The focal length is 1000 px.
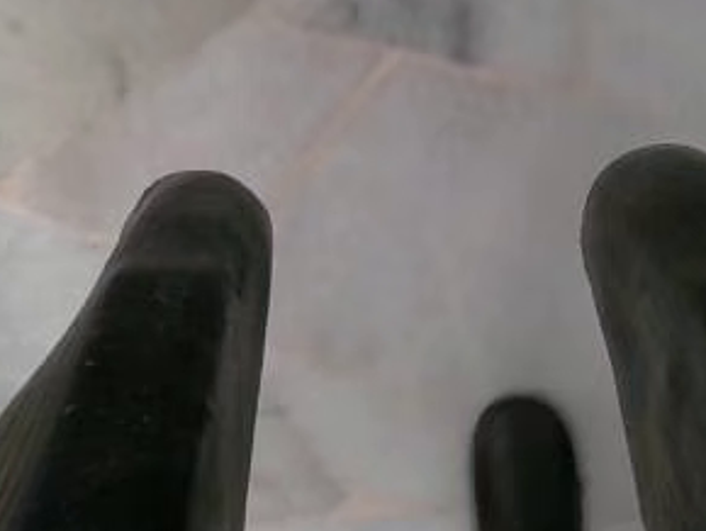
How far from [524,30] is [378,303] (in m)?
0.209

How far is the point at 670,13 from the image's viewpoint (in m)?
0.664

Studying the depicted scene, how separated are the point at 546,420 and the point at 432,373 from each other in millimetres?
80

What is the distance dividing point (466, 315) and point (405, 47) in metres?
0.184

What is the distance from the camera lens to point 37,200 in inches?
26.25

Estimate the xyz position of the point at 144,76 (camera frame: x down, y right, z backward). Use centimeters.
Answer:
(-12.8, -14.1, -66.2)

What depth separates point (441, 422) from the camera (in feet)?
2.207

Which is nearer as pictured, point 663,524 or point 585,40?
point 663,524

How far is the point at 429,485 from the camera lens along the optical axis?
2.212 ft

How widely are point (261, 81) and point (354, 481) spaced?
27.2cm

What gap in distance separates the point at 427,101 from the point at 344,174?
74 mm

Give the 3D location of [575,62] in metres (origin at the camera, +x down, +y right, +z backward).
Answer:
(-0.139, 0.151, -0.664)

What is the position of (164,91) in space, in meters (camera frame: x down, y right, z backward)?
(-0.118, -0.127, -0.663)

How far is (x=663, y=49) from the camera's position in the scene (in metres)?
0.665

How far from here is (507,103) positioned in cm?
66.4

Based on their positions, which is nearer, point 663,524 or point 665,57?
point 663,524

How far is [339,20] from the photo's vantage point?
0.660 metres

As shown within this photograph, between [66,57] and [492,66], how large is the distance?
288 mm

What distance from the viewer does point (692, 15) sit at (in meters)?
0.665

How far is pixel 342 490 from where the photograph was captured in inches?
26.49

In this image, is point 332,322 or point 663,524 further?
point 332,322
